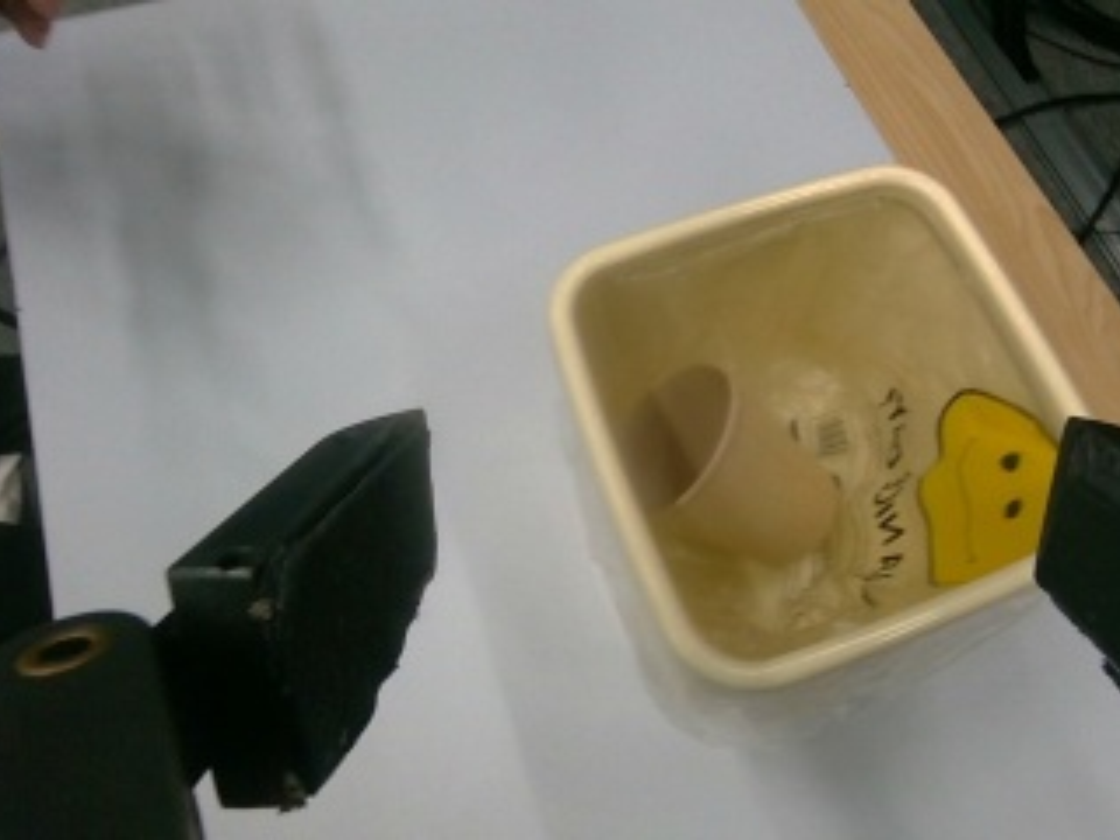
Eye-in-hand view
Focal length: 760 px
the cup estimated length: 102 millimetres
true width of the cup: 61 millimetres
